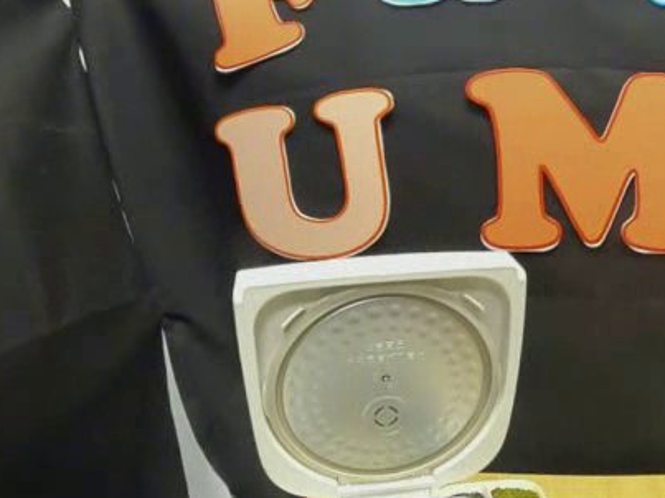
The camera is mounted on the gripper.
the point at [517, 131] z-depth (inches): 29.6
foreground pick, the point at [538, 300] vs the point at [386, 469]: point at [386, 469]
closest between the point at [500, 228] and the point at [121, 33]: point at [500, 228]
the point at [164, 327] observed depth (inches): 43.1
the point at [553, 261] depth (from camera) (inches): 29.5
